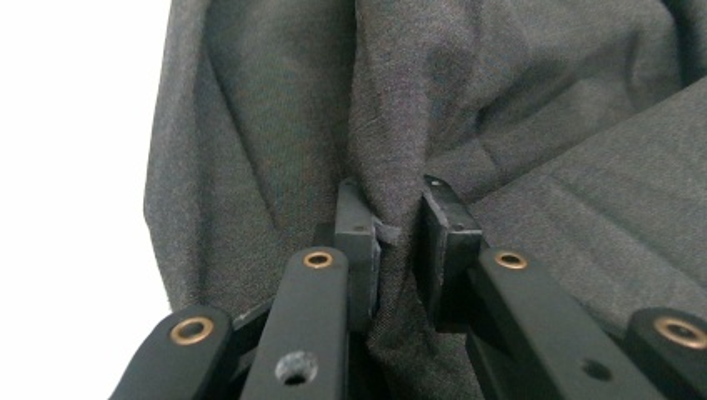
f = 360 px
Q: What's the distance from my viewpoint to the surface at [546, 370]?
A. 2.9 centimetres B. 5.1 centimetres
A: B
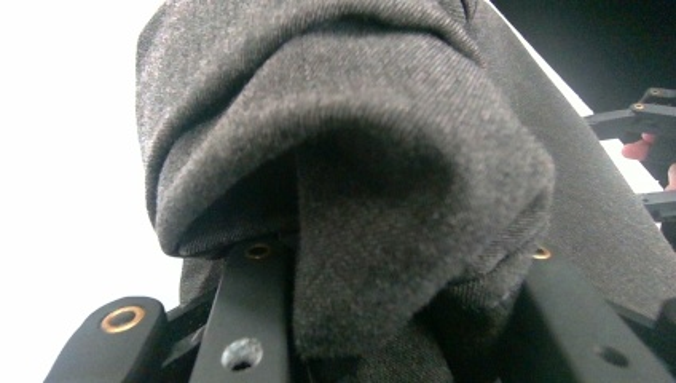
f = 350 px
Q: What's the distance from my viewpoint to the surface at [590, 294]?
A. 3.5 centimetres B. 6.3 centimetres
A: B
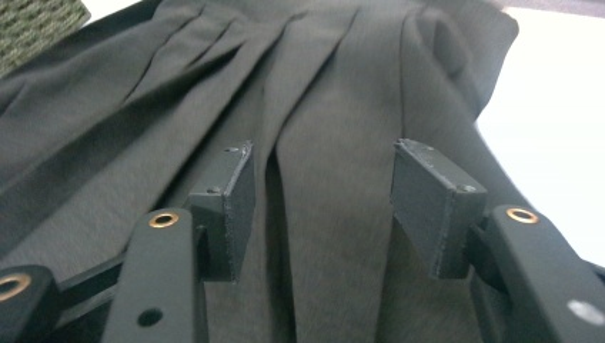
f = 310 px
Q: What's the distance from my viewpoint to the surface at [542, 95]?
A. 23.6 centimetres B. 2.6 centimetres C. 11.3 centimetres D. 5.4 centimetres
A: A
